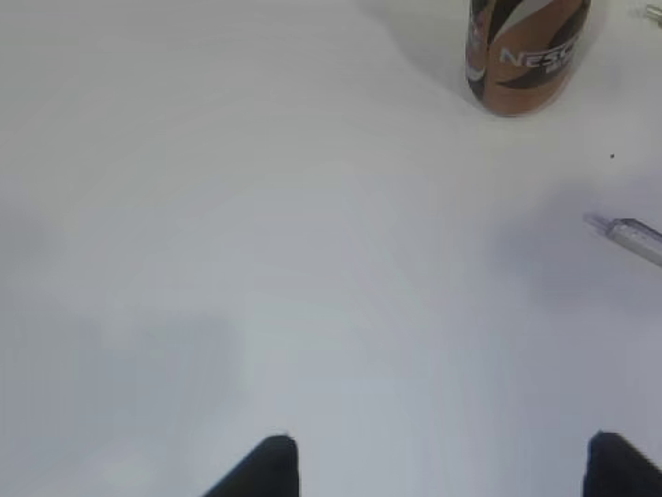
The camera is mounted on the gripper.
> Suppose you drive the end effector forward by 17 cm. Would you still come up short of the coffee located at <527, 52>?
yep
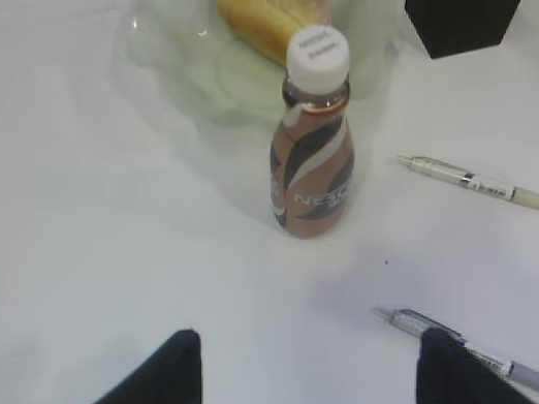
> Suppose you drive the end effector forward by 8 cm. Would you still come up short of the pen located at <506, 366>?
yep
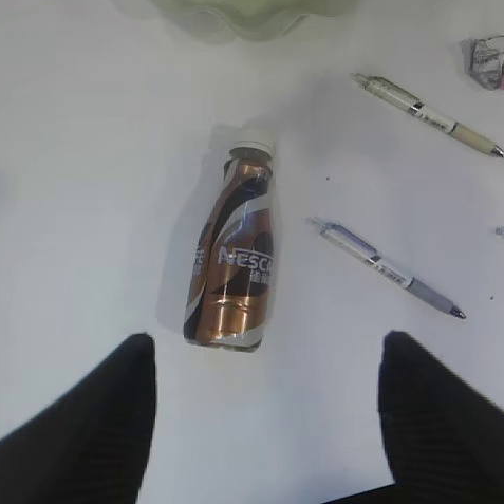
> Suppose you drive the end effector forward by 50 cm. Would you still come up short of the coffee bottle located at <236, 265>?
nope
